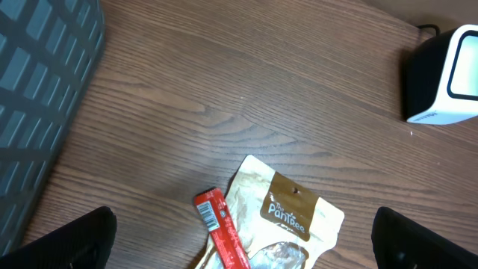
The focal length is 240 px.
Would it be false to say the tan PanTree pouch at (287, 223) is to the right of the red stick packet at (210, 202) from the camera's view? no
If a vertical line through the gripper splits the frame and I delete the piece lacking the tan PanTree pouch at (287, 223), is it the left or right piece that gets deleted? left
